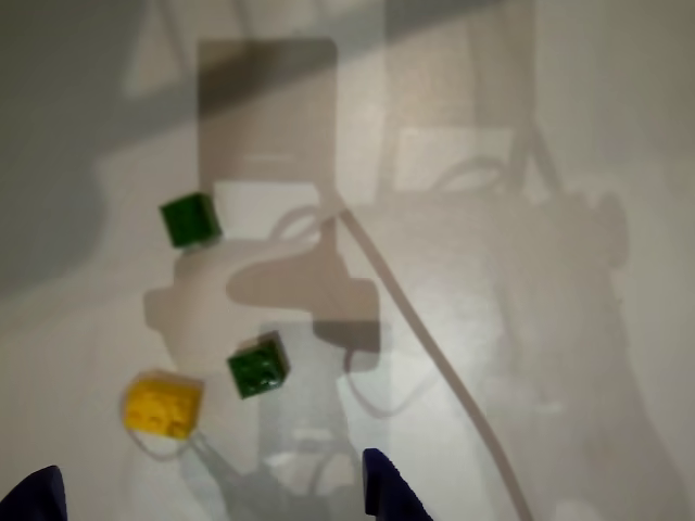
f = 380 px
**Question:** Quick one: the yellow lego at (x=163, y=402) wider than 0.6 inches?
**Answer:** yes

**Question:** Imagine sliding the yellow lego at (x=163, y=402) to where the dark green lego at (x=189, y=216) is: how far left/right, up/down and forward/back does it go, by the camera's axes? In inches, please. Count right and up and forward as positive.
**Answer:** (+0.5, +2.8, -0.3)

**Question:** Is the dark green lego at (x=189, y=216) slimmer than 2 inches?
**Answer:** yes

